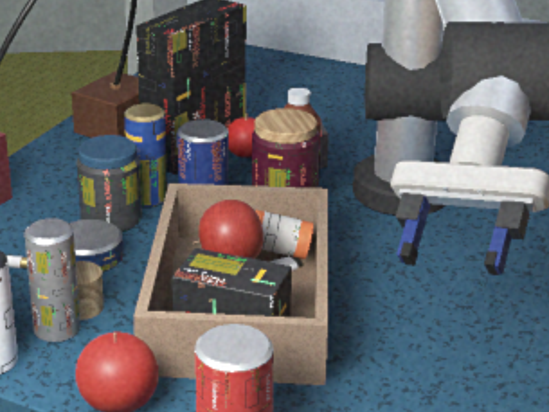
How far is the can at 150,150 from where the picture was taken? approx. 5.0 ft
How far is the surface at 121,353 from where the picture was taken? approx. 3.8 ft
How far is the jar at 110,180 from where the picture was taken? approx. 4.8 ft
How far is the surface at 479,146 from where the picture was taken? approx. 3.8 ft
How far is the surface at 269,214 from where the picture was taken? approx. 4.7 ft
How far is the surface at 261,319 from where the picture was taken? approx. 4.0 ft
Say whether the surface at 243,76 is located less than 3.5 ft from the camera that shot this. nope
